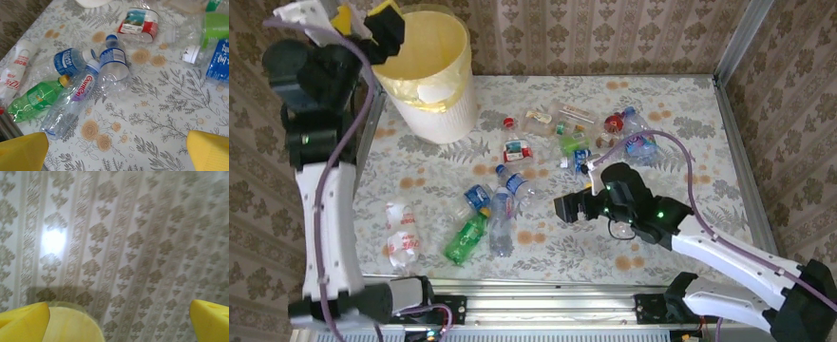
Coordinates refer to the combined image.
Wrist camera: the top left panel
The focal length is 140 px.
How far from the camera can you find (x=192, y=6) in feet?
1.041

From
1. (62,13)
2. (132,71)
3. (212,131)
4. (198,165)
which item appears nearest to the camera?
(198,165)

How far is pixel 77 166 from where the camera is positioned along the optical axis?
0.265 metres

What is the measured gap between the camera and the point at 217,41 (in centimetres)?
20.8

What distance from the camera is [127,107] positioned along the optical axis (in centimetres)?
27.8

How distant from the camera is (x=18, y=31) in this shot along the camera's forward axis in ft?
1.937

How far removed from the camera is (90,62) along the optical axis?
30.3cm

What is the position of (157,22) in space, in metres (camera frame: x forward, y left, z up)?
(0.312, -0.094, 0.142)

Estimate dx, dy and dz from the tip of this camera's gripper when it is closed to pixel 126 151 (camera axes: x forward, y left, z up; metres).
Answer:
(0.152, -0.018, -0.082)

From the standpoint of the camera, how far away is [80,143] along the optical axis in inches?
11.10

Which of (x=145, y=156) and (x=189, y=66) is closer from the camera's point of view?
(x=145, y=156)

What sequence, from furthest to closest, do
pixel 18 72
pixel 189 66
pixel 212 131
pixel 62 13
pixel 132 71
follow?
pixel 62 13
pixel 18 72
pixel 132 71
pixel 189 66
pixel 212 131

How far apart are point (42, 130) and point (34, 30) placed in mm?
426

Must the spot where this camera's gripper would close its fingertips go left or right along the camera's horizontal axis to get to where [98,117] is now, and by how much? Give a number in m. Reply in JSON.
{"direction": "left", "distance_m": 0.037}

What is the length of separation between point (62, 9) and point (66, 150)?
1.635 feet

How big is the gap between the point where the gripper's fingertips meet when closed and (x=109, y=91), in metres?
0.159

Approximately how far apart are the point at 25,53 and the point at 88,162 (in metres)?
0.366

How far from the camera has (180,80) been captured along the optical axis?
0.861 feet

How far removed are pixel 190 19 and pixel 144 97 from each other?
0.163 m

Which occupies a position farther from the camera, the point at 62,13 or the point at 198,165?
the point at 62,13

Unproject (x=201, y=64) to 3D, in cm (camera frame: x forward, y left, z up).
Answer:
(23.1, -14.3, 3.5)

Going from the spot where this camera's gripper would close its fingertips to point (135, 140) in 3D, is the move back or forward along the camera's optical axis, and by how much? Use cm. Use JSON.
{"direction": "forward", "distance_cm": 15.5}

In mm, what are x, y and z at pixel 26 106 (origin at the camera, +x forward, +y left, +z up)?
(309, 198, -48)

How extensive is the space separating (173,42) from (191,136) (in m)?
0.257

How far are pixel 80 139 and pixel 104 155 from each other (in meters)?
0.062

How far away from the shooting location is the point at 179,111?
9.52 inches
